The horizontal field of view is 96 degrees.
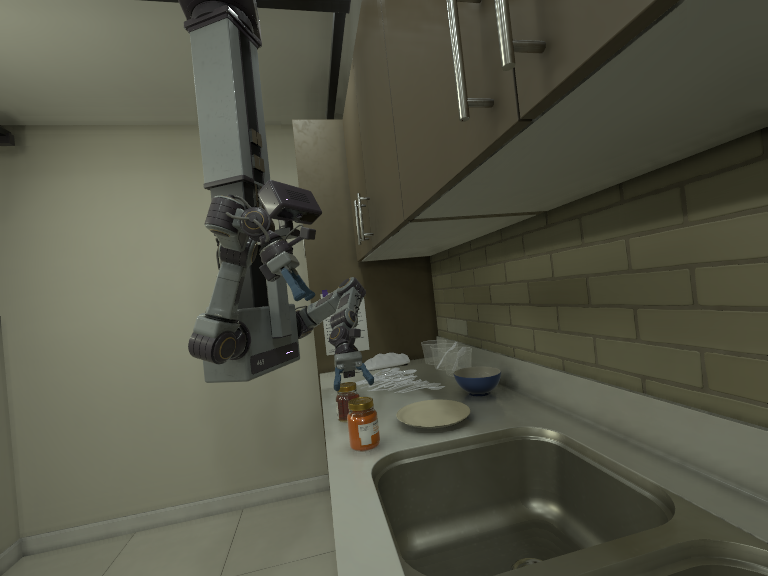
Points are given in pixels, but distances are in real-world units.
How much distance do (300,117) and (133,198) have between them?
3.768 feet

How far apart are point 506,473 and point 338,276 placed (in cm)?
113.4

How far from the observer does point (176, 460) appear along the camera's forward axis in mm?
2112

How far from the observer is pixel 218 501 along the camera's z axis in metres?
2.138

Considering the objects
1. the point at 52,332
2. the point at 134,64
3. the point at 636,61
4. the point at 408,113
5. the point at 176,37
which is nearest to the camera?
the point at 636,61

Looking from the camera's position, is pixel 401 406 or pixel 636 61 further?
pixel 401 406

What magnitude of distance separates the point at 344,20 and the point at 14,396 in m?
2.630

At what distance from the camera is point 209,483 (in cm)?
214.4

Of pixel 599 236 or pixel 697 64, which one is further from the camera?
pixel 599 236

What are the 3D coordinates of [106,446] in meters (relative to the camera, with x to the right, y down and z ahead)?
(-1.641, 0.937, 2.040)

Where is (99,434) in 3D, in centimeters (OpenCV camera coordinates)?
(-167.8, 86.4, 203.5)

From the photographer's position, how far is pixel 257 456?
2.206 meters

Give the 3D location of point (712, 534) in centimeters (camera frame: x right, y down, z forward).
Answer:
(42.5, 31.9, 44.7)

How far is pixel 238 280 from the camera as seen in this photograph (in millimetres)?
899

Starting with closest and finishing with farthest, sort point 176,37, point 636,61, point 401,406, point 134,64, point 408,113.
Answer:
point 636,61 < point 408,113 < point 401,406 < point 176,37 < point 134,64

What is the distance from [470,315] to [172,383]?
1867 millimetres

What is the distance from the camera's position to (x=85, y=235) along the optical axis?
6.751ft

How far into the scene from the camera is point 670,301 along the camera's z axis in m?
0.607

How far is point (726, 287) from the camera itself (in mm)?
523

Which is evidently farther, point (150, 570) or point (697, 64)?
point (150, 570)

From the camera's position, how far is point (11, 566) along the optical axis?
6.090 feet

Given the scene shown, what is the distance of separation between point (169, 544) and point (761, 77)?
2732mm

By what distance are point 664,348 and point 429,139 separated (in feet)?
1.870
